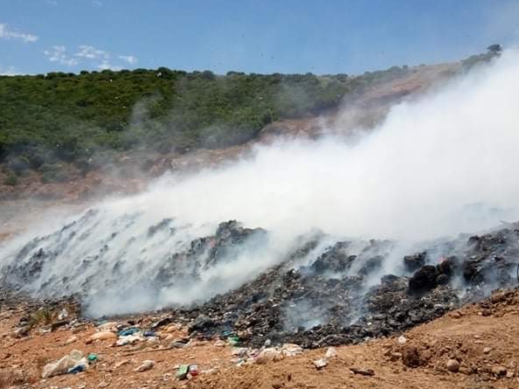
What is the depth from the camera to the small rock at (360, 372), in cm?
485.5
